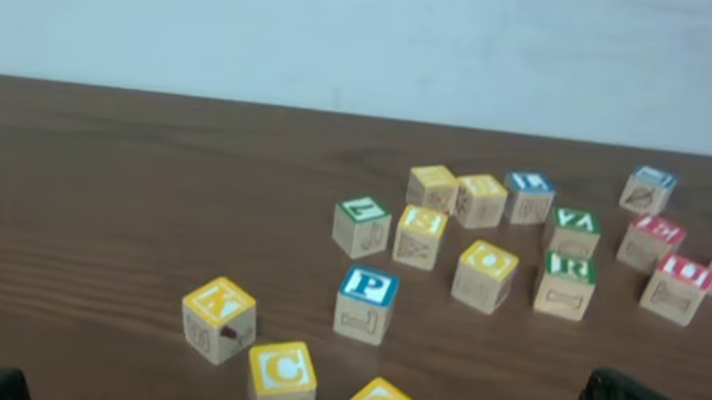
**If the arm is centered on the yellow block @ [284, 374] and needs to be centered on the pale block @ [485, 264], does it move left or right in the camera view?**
Right

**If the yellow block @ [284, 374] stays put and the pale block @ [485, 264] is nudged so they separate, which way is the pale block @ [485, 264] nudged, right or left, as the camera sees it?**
Right

